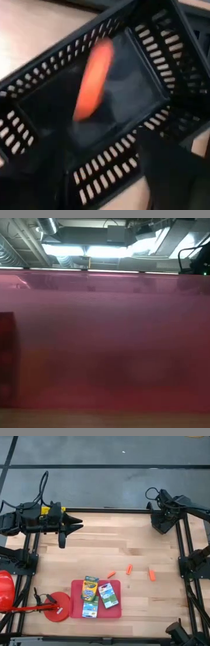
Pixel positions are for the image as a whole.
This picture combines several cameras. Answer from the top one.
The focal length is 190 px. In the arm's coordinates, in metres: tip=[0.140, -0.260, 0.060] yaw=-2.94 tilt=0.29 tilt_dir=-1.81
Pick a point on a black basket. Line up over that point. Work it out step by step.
Black basket: at (137, 81)
Going straight down, the gripper lands at: (87, 119)
Gap right in the picture: about 0.049 m
Gap up in the picture: about 0.034 m
Picture right, in the arm's axes = (cos(yaw), sin(yaw)) = (cos(-2.94), sin(-2.94)) = (-0.980, -0.200)
Picture up, in the arm's axes = (-sin(yaw), cos(yaw)) = (0.200, -0.980)
Move = gap right * picture right + gap up * picture up = 0.049 * (-0.980, -0.200) + 0.034 * (0.200, -0.980) = (-0.041, -0.043) m
New position = tip + move = (0.140, -0.260) + (-0.041, -0.043) = (0.099, -0.303) m
Length of the move = sqrt((-0.041)^2 + (-0.043)^2) = 0.059 m
Lined up already (within 0.02 m)? 0.059 >= 0.02, so no
